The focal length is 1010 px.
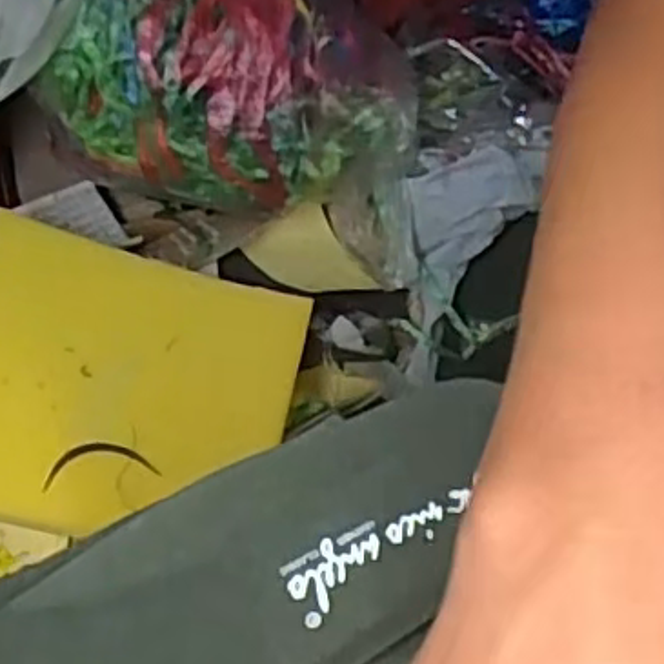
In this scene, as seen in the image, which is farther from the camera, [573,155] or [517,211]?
[517,211]

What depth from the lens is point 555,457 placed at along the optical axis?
0.664 ft

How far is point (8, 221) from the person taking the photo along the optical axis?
0.79 meters

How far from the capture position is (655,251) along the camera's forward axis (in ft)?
0.73

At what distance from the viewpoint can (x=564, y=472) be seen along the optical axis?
20.0 cm

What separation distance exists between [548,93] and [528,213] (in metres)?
0.11

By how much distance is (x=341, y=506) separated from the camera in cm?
33.2

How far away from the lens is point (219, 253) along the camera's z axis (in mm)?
868

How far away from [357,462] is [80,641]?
0.342ft

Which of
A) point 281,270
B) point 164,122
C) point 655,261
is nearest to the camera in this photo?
point 655,261

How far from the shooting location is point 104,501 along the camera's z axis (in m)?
0.71

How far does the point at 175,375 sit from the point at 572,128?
1.826ft

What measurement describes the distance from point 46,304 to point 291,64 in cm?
26.2

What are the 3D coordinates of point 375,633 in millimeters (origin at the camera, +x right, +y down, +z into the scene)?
(13, 91, 305)

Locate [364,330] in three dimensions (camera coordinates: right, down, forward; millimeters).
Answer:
(29, -1, 879)

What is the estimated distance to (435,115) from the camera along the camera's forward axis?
85.4 centimetres

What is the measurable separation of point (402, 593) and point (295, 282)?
0.60 meters

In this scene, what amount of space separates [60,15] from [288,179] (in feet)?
0.68

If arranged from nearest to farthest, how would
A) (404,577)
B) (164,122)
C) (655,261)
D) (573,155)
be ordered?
(655,261) → (573,155) → (404,577) → (164,122)

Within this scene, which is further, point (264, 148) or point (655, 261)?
point (264, 148)

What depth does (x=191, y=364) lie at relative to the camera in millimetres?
783

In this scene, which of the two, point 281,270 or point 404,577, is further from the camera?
point 281,270

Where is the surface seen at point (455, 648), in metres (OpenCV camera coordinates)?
(0.025, 0.064, 0.203)
